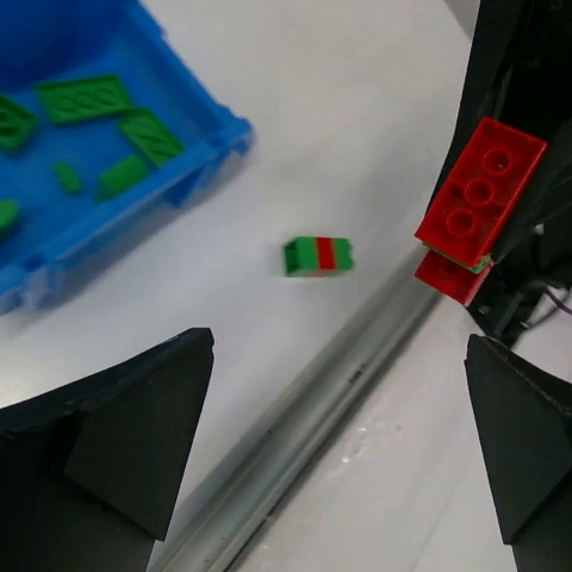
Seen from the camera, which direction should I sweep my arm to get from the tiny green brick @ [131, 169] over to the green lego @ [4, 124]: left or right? Left.
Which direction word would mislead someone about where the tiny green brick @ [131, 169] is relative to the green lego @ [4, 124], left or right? Left.
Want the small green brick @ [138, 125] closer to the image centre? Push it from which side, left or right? Left.
